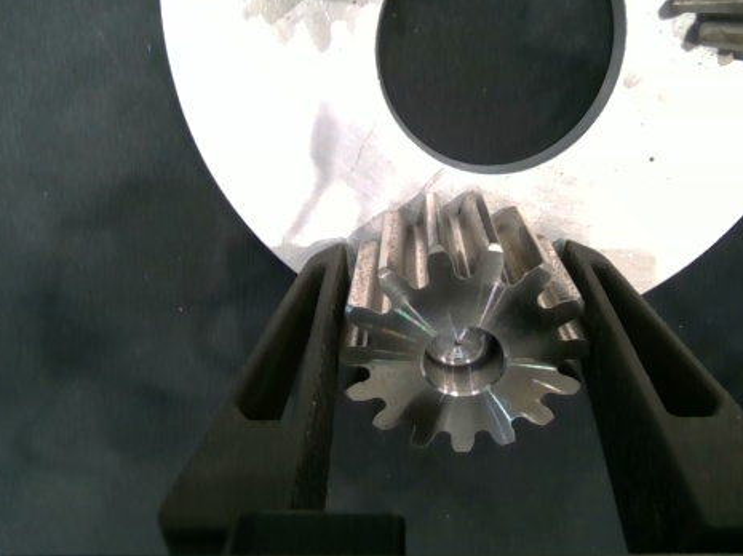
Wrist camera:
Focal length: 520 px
Question: Do you know how wide the silver gear @ (464, 309) is? (in cm) A rough figure will do. Just the number.
Answer: 5

